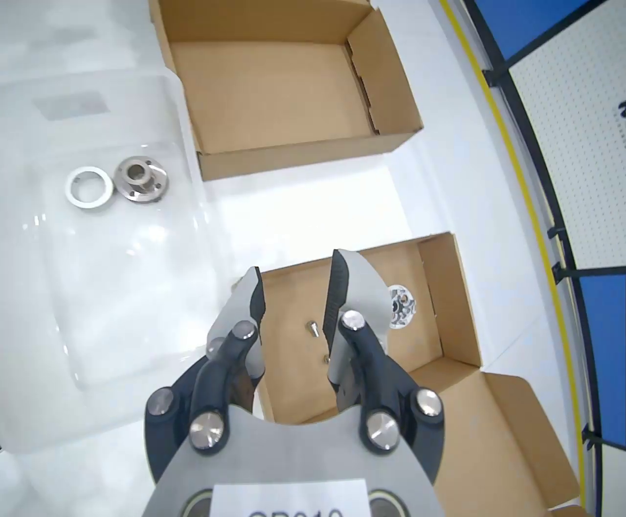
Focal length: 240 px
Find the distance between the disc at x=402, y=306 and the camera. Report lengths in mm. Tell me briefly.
The disc at x=402, y=306 sits 313 millimeters from the camera.
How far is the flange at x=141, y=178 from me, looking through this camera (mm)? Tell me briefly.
Looking through the camera, the flange at x=141, y=178 is about 266 millimeters away.
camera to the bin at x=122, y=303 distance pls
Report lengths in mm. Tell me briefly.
In this image, the depth of the bin at x=122, y=303 is roughly 260 millimeters.
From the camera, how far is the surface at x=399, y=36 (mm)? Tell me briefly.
The depth of the surface at x=399, y=36 is 1261 millimeters.
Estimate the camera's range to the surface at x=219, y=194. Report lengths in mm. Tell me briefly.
In camera coordinates, the surface at x=219, y=194 has a depth of 307 millimeters.
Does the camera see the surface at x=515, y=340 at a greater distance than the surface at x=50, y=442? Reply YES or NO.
YES
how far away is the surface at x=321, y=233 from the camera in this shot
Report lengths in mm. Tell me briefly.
The surface at x=321, y=233 sits 347 millimeters from the camera.
